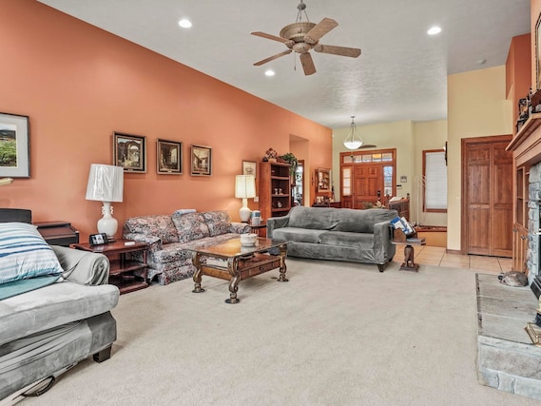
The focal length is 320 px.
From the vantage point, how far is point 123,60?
172 inches

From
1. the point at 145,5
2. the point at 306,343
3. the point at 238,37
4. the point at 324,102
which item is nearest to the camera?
the point at 306,343

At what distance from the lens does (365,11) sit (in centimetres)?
367

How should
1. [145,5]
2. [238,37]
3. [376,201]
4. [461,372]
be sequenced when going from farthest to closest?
[376,201], [238,37], [145,5], [461,372]

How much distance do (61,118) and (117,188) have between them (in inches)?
39.7

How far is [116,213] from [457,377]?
4134 millimetres

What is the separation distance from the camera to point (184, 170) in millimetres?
5289

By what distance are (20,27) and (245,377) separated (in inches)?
161

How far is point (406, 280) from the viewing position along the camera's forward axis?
4.04 meters

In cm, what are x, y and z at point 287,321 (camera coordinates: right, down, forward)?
(15, 104, 279)

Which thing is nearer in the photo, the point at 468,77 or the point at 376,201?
the point at 468,77

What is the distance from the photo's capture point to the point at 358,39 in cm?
432

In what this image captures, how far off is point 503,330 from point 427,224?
26.4 feet

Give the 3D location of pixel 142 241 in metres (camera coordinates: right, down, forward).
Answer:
(-1.60, 0.47, 3.98)

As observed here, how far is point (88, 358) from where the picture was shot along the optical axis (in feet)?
7.26

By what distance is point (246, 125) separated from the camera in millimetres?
6642

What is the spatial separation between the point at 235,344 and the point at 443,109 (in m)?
8.01

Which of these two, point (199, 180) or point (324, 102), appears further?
point (324, 102)

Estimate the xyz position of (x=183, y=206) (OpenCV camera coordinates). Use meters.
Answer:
(-1.45, 0.06, 5.29)

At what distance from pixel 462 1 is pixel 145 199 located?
466 cm

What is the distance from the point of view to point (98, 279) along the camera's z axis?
7.61ft

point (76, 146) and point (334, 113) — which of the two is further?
point (334, 113)

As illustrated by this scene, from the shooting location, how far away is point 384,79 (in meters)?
5.85
